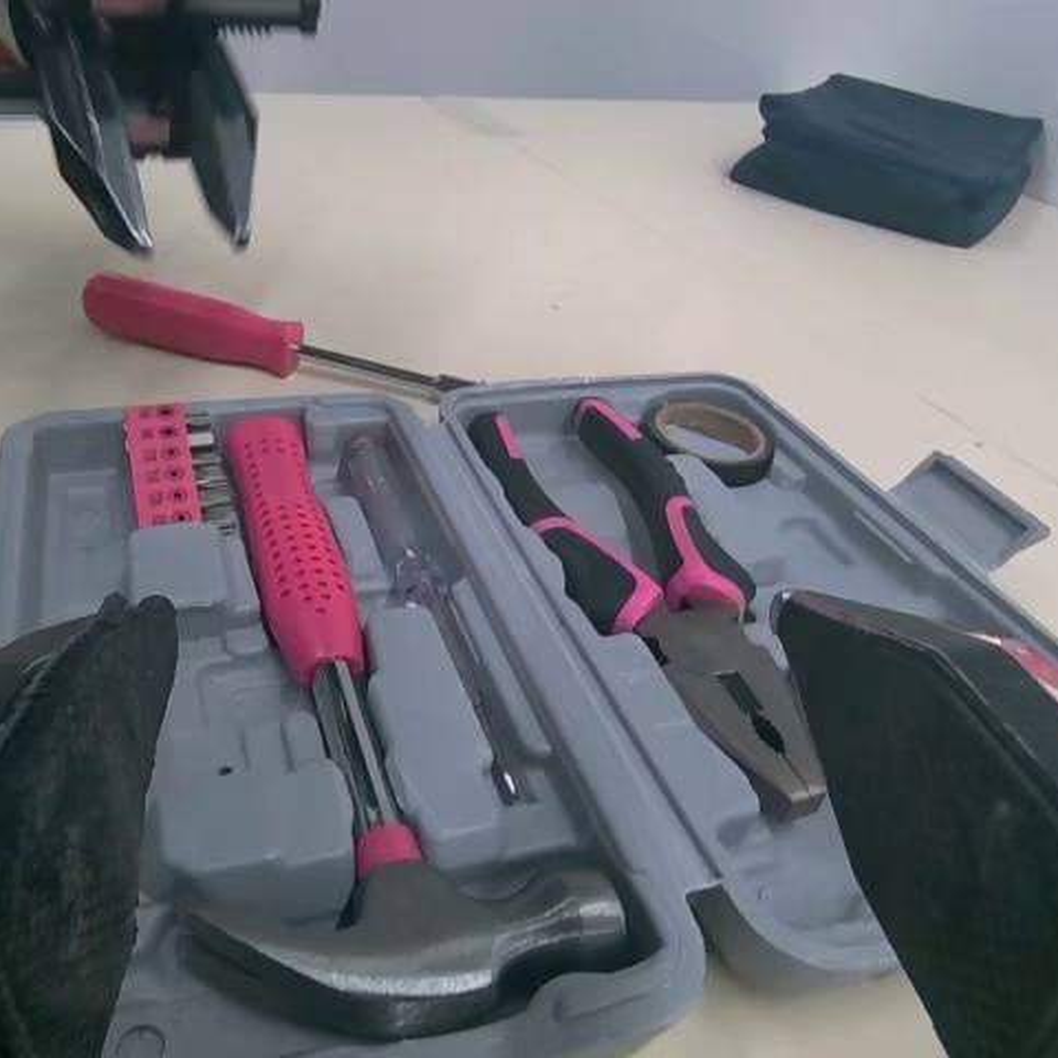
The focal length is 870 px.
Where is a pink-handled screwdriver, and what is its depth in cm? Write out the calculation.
Pixel: (190, 322)
Endpoints: (267, 370), (281, 319)
Span in the image = sqrt((281 - 267)^2 + (370 - 319)^2) = 53 px
Real span: about 2.0 cm
Depth = focal length * real span / span in the image = 870 * 2.0 / 53 = 32.8 cm
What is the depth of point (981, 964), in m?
0.064
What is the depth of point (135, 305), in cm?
32.4
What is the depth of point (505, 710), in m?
0.183
